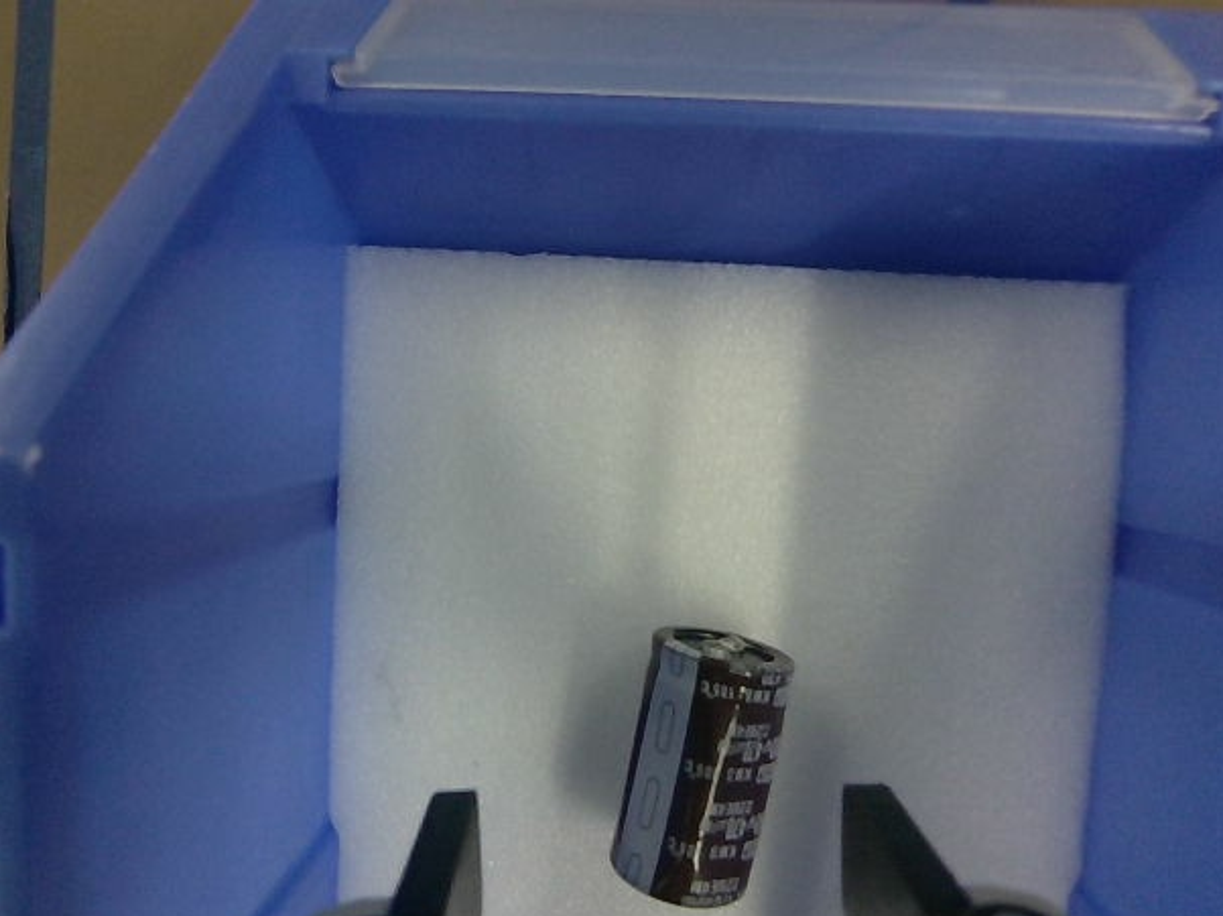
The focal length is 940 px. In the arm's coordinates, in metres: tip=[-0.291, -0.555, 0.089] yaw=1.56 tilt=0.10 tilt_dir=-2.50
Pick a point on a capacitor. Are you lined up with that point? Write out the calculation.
Capacitor: at (701, 762)
Where the gripper would land: (657, 768)
Error right in the image ≈ 0.009 m
Error up in the image ≈ 0.002 m
Image right, in the arm's axes = (cos(yaw), sin(yaw)) = (cos(1.56), sin(1.56)) = (0.011, 1.000)
Image up, in the arm's axes = (-sin(yaw), cos(yaw)) = (-1.000, 0.011)
Move = error right · image right + error up · image up = 0.009 · (0.011, 1.000) + 0.002 · (-1.000, 0.011) = (-0.002, 0.009) m
New position = tip + move = (-0.291, -0.555) + (-0.002, 0.009) = (-0.293, -0.546) m
Length of the move = √((-0.002)² + 0.009²) = 0.009 m
Lined up (within 0.02 m)? 0.009 < 0.02, so yes
